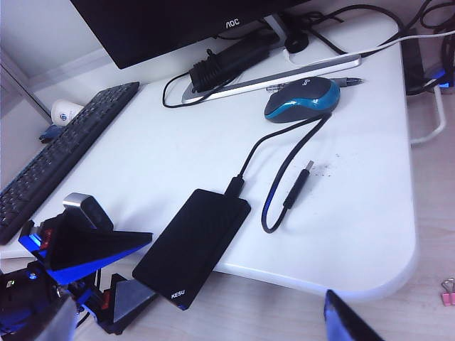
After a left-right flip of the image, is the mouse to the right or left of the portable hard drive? left
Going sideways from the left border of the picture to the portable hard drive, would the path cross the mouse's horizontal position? no
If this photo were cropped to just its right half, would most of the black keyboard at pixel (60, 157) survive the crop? no
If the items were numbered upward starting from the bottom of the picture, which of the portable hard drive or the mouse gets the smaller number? the portable hard drive
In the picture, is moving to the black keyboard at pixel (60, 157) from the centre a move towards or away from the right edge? away from
